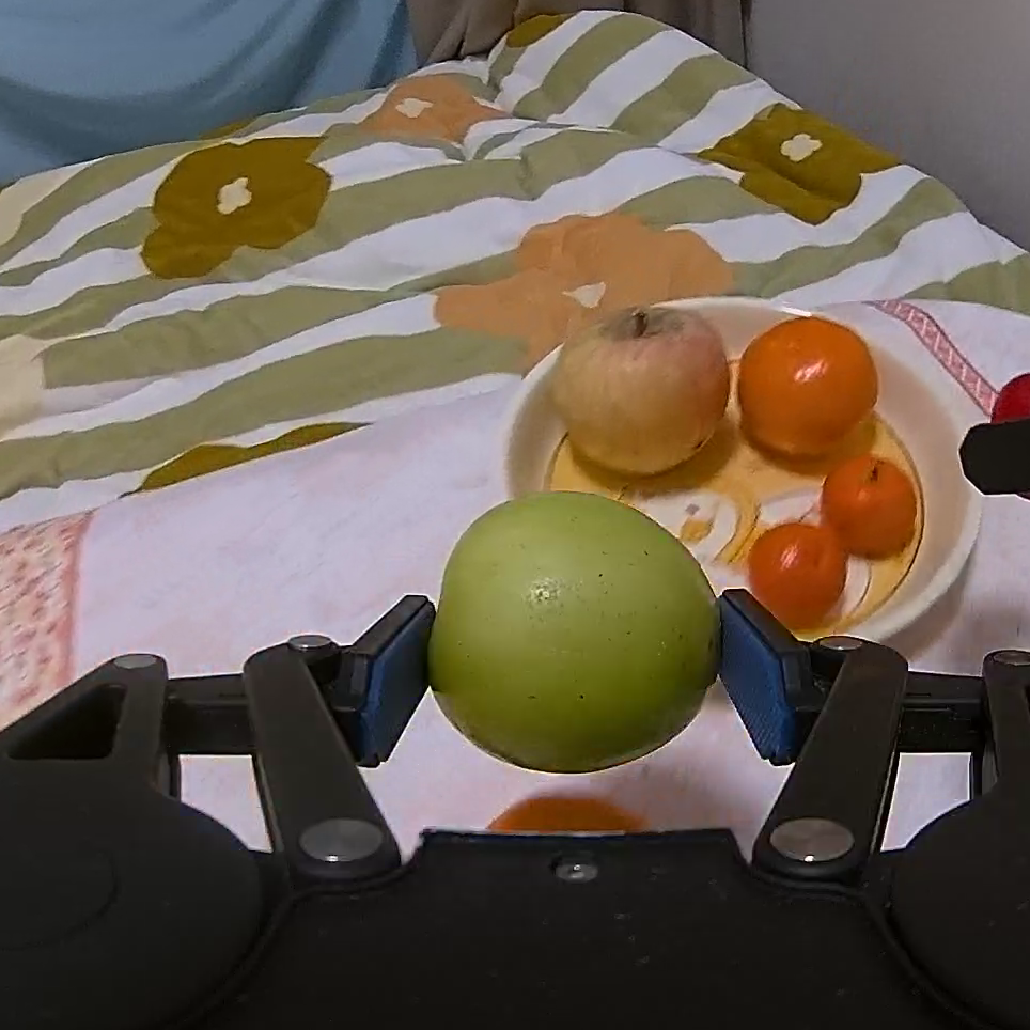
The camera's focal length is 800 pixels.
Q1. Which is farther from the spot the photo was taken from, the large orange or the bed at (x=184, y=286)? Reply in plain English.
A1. The bed.

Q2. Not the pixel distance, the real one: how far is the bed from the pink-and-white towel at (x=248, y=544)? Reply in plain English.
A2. Roughly 23 inches.

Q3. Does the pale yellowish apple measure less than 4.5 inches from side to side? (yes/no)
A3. yes

